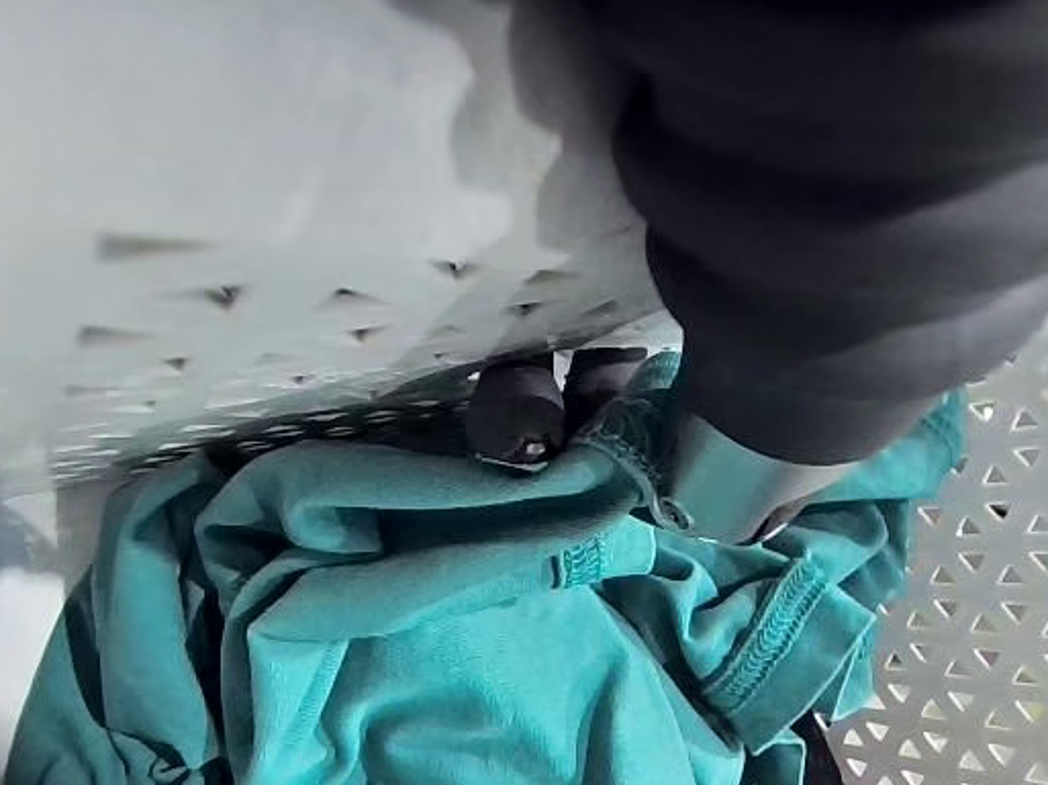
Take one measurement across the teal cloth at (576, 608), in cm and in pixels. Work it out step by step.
Actual span ≈ 22.5 cm
Opposite edges: (66, 608), (873, 608)
Span in the image = 873 - 66 = 807 px
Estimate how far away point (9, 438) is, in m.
0.112
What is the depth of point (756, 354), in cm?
6.8
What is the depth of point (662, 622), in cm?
15.8
